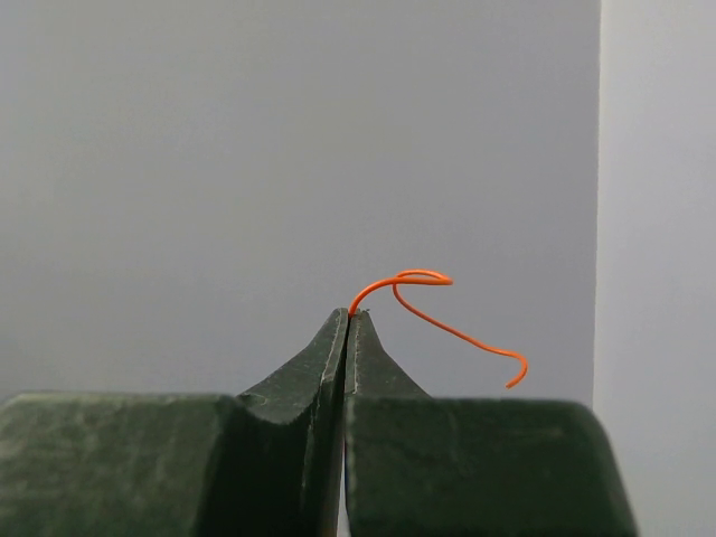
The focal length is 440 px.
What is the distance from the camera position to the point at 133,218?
661 millimetres

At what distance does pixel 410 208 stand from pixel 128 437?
62.8 cm

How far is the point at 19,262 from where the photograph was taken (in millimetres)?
684

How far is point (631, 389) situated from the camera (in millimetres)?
592

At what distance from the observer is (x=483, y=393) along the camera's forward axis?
0.718 metres

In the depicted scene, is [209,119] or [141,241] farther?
[141,241]

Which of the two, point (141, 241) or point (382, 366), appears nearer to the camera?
point (382, 366)

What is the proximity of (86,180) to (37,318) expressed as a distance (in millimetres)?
250

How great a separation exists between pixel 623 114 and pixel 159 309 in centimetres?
72.1

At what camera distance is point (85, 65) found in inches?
23.93

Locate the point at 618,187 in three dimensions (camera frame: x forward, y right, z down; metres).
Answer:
(0.580, 0.335, -0.105)

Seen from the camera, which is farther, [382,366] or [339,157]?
[339,157]

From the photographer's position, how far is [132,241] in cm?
67.0

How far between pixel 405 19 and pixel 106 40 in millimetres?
411

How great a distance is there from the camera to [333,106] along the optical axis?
61.3 cm

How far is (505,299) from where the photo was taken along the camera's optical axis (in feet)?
2.222

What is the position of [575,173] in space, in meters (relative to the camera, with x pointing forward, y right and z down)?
(0.628, 0.300, -0.133)
